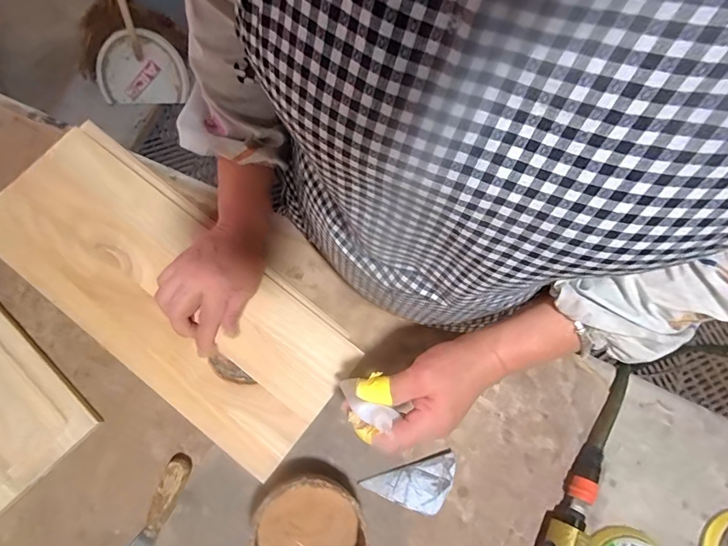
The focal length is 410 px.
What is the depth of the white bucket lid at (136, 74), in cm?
138.7
